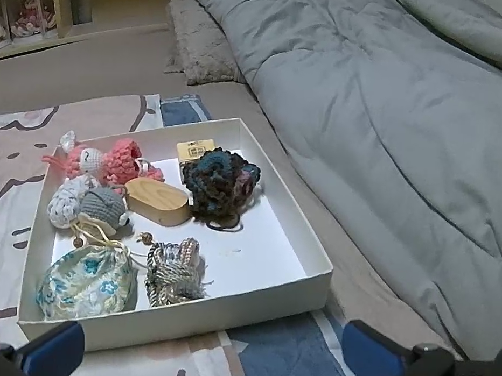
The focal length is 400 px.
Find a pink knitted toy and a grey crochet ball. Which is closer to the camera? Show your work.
Pink knitted toy: pixel (122, 163), depth ≈ 47.5 cm
Grey crochet ball: pixel (101, 204), depth ≈ 40.1 cm
Depths: 40.1 < 47.5
Closer to the camera: grey crochet ball
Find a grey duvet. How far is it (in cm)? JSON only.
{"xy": [475, 156], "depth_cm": 31.7}
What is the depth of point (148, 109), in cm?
65.8
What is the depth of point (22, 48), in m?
1.066
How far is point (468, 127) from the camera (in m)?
0.345
